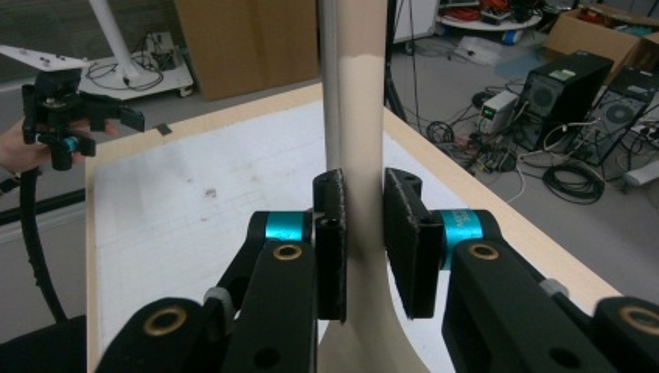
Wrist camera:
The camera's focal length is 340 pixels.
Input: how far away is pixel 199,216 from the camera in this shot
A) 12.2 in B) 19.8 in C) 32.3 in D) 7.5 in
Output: B) 19.8 in
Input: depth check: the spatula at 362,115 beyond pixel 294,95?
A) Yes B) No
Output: B) No
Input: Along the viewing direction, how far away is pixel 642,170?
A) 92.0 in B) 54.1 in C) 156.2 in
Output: B) 54.1 in
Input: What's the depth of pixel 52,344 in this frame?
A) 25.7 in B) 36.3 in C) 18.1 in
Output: C) 18.1 in
